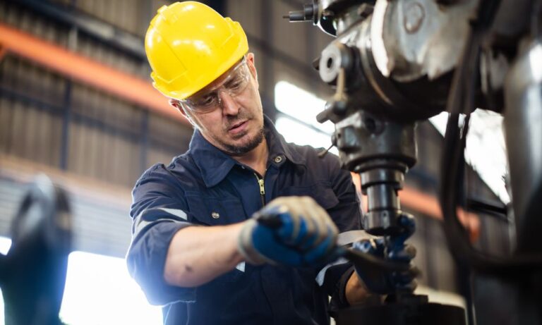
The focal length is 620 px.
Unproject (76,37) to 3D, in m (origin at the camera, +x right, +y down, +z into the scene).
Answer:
(-1.53, -0.98, 4.85)

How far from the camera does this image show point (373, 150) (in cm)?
110

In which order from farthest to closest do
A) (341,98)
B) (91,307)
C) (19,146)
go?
(19,146), (91,307), (341,98)

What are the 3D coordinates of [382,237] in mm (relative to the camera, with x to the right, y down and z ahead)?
(226, 153, 1246)

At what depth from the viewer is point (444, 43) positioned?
0.92m

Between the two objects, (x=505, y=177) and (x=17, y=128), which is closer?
(x=505, y=177)

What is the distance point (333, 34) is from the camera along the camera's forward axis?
4.19ft

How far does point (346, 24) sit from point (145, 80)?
384cm

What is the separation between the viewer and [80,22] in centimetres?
482

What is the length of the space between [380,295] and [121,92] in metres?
3.61

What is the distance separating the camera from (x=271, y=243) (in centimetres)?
93

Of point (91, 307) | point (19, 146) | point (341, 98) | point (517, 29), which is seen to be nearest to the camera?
point (517, 29)

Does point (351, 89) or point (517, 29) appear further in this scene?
point (351, 89)

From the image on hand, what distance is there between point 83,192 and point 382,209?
347cm

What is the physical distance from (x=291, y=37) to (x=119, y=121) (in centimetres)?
260

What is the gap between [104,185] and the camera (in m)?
4.46

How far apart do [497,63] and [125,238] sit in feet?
13.1

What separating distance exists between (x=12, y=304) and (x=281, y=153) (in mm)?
923

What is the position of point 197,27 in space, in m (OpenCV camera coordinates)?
(-0.20, -0.37, 1.67)

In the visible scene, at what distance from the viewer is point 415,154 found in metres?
1.15

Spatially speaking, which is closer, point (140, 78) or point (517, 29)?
point (517, 29)

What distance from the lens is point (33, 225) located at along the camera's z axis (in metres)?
0.89

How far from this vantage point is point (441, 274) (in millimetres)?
7805
